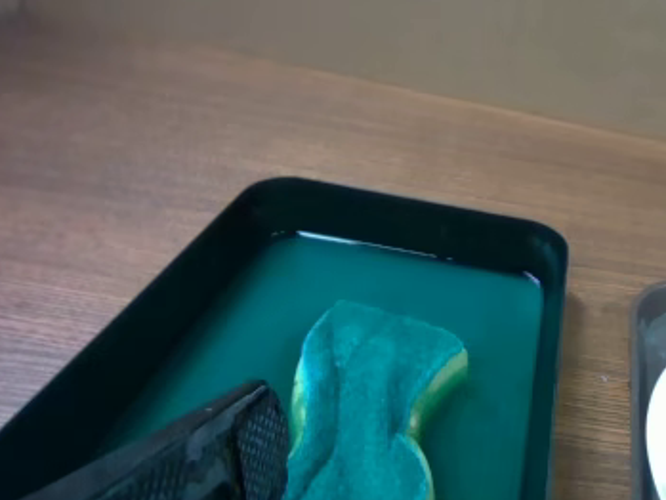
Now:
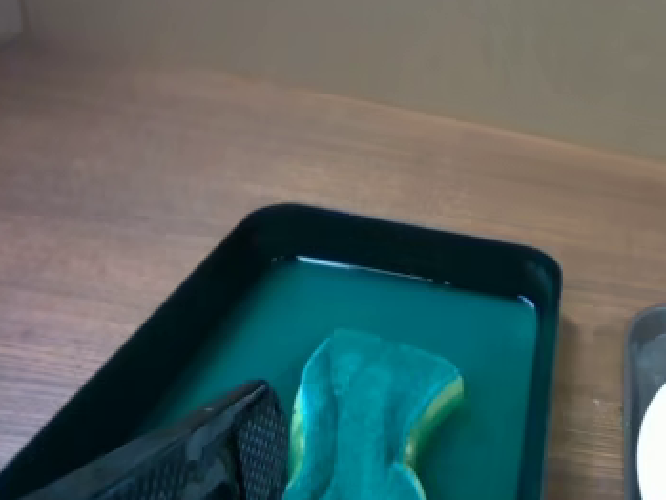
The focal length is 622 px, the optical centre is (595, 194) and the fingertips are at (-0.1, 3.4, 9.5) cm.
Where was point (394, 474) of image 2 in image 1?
[397, 445]
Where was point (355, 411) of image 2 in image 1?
[358, 382]
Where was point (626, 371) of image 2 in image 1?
[634, 347]
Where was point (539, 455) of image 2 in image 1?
[545, 427]
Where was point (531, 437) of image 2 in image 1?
[537, 412]
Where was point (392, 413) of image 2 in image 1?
[395, 385]
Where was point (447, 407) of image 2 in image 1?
[451, 380]
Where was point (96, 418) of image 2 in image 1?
[87, 392]
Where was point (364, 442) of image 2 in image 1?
[366, 413]
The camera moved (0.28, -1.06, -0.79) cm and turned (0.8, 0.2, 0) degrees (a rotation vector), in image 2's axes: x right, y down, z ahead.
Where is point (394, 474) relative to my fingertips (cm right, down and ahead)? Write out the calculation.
In image 1: (397, 445)
Lens distortion: small
Corrected for the turn = (397, 445) rotated by (-0.8, -0.2, 0) degrees = (393, 455)
Disparity in y = 455 - 474 = -19 px
Pixels from centre = 455 - 194 = 261 px
Depth = (focal length * move down - pixels from centre * move ahead) / disparity = (622 * (-1.06) - 261 * (-0.79)) / (-19) = (-659.32 - (-206.19)) / (-19) = -453.13 / (-19) = 23.8 cm
Right of the camera = (x - centre x) * depth / focal length = (394 - 595) * 23.8 / 622 = -7.7 cm
Down from the camera = (y - centre y) * depth / focal length = (474 - 194) * 23.8 / 622 = 10.7 cm
From the fingertips = (right, down, depth) - fingertips = (-7.7, 10.7, 23.8) - (-0.1, 3.4, 9.5) = (-7.6, 7.3, 14.3) cm
Is that point where the fingertips would close? no
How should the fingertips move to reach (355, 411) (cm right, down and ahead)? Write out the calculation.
In image 1: (358, 382)
Lens distortion: small
Corrected for the turn = (358, 382) rotated by (-0.8, -0.2, 0) degrees = (354, 392)
Disparity in y = 392 - 411 = -19 px
Pixels from centre = 392 - 194 = 198 px
Depth = (focal length * move down - pixels from centre * move ahead) / disparity = (622 * (-1.06) - 198 * (-0.79)) / (-19) = (-659.32 - (-156.42)) / (-19) = -502.9 / (-19) = 26.5 cm
Right of the camera = (x - centre x) * depth / focal length = (355 - 595) * 26.5 / 622 = -10.2 cm
Down from the camera = (y - centre y) * depth / focal length = (411 - 194) * 26.5 / 622 = 9.2 cm
From the fingertips = (right, down, depth) - fingertips = (-10.2, 9.2, 26.5) - (-0.1, 3.4, 9.5) = (-10.1, 5.8, 17.0) cm
Is that point where the fingertips would close? no
